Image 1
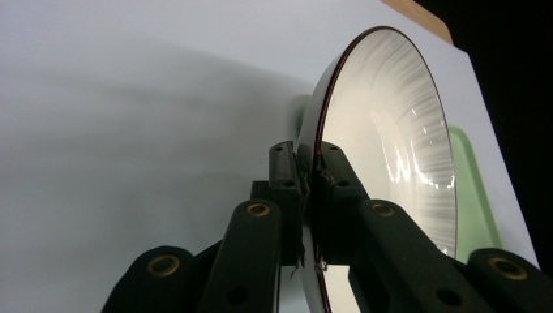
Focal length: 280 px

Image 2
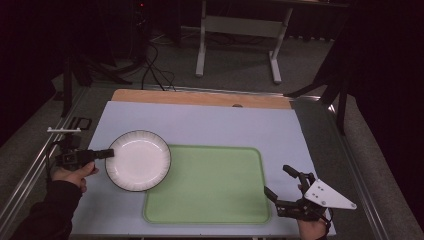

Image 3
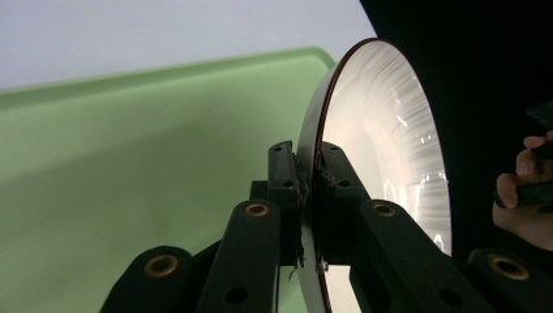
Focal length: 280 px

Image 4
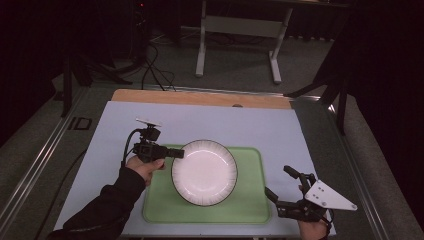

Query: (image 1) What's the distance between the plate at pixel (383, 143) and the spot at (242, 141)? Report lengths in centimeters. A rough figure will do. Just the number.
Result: 11
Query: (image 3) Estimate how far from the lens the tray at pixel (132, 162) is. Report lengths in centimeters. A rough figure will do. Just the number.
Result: 20
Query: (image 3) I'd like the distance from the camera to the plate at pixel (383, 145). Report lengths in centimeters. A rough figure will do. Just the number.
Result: 21
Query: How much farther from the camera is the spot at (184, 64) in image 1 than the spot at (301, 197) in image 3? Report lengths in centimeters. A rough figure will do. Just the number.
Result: 13
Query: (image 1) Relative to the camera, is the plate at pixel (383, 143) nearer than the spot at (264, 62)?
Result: yep
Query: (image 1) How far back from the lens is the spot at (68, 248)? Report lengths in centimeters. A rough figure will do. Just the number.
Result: 15
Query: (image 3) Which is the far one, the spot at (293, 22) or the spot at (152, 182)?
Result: spot at (293, 22)
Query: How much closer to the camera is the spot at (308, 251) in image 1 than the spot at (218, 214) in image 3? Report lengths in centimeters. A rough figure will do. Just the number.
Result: 14
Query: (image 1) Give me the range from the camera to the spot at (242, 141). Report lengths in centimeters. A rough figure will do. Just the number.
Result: 23
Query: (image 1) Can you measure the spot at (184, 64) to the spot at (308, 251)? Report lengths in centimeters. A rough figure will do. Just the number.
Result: 18
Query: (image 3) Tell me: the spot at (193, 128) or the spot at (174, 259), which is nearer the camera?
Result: spot at (174, 259)
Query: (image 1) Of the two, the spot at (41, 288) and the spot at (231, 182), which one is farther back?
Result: spot at (231, 182)
